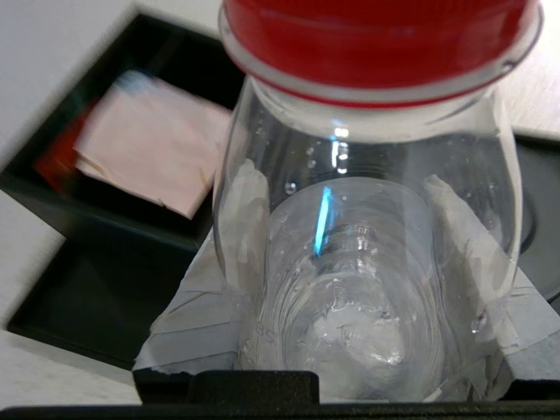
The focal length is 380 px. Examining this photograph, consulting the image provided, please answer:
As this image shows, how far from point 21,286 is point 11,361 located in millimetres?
52

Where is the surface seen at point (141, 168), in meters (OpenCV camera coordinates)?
(-0.071, -0.022, 0.201)

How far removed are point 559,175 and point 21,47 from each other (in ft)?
1.69

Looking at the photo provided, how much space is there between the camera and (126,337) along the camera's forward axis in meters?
0.24

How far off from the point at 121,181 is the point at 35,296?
129 mm

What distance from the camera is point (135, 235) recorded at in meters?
0.21

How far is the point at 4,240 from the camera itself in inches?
11.77

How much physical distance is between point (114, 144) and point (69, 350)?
0.454ft

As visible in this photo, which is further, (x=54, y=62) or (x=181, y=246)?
(x=54, y=62)

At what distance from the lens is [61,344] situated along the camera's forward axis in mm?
246

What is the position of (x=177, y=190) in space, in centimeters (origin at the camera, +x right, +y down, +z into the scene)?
(-5.2, -1.0, 19.8)

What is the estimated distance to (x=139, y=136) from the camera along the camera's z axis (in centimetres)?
20.7

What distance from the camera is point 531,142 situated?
28.6 centimetres

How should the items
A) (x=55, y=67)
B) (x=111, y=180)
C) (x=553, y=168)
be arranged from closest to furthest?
1. (x=111, y=180)
2. (x=553, y=168)
3. (x=55, y=67)

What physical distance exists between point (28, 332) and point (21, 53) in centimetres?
29.8

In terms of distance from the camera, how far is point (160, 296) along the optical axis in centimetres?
25.3

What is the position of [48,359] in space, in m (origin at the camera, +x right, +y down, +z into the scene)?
(-0.144, 0.094, 0.246)

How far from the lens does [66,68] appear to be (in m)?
0.38

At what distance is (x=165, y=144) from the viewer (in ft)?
0.68

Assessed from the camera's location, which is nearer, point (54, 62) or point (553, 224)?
point (553, 224)

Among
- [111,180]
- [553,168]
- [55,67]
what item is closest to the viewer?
[111,180]

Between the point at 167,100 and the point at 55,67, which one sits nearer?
the point at 167,100

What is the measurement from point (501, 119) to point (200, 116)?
24.9cm
